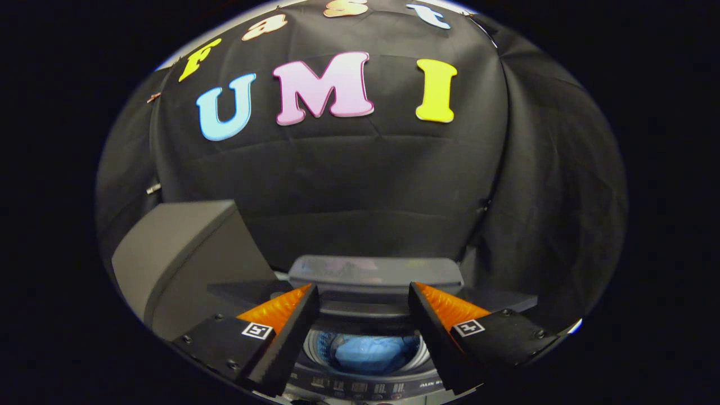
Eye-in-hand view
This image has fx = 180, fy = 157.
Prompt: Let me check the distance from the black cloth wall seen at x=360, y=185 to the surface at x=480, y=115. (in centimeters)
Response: 63.3

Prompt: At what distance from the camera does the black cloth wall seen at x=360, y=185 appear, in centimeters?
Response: 72.9

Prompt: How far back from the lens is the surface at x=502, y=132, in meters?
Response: 0.578

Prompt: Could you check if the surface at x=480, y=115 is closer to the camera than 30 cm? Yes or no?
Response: no

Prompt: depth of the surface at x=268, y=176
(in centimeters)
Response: 68.5

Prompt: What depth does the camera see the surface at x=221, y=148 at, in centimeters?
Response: 57.6

